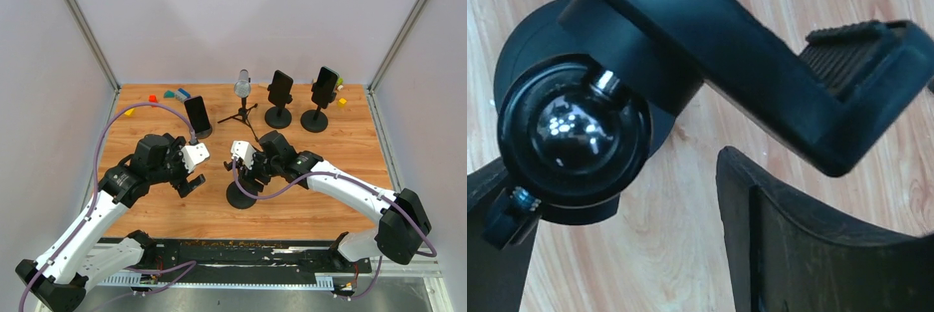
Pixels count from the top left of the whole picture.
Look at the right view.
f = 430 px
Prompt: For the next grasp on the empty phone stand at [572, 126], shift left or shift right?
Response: Confirmed: left.

